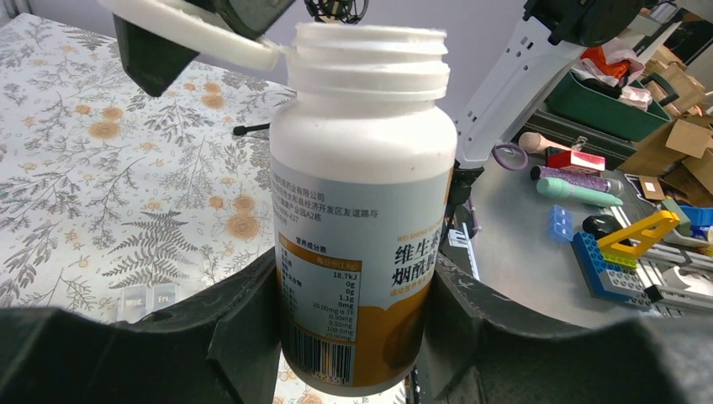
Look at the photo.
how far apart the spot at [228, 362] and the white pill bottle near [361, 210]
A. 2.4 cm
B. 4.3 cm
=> B
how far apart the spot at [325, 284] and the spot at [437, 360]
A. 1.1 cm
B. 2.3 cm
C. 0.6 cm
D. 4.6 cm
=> D
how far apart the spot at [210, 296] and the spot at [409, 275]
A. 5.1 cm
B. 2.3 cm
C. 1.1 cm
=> A
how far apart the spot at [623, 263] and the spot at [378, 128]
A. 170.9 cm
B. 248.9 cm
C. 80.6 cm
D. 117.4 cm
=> C
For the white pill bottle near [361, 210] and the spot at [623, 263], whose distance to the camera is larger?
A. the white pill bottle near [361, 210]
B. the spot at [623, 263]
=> B
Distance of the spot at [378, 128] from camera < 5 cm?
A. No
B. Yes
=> A
